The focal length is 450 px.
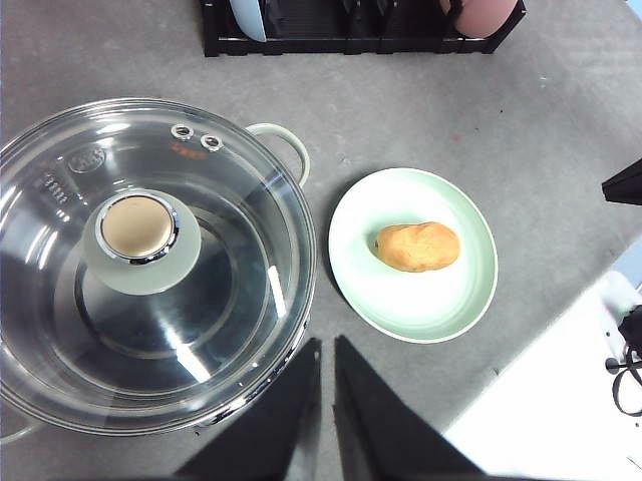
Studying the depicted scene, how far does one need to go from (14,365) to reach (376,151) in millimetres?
422

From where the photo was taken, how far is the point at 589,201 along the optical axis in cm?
62.6

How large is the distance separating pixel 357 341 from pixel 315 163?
0.211 meters

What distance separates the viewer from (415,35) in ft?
2.016

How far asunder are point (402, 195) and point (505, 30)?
0.927ft

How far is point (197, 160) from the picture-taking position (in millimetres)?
372

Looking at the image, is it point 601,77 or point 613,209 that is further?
point 601,77

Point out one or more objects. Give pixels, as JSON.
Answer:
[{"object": "glass lid", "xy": [141, 256]}]

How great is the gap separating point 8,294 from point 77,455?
0.160 metres

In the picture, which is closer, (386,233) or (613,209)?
(386,233)

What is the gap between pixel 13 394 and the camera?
0.922ft

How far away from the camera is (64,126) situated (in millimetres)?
331

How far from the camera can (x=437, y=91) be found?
2.040 ft

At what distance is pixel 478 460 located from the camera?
475mm

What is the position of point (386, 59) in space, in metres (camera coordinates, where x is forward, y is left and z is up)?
(0.616, -0.071, 0.243)

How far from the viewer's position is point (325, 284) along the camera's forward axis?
498 mm

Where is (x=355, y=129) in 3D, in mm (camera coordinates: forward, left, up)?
(569, -27, 138)

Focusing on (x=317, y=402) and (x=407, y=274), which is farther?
(x=407, y=274)
